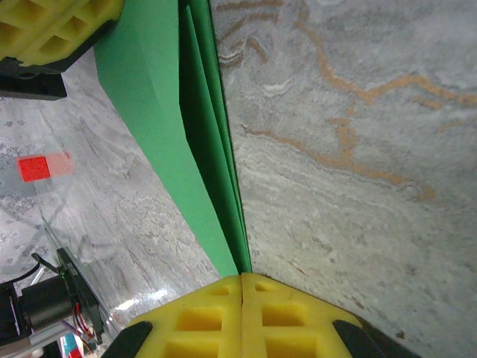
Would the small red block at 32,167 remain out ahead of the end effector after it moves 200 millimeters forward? Yes.
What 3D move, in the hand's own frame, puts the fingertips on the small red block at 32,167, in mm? left 274, then down 76, then forward 283
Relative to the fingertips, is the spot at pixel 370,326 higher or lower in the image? Lower.
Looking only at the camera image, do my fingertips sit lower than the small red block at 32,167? Yes.
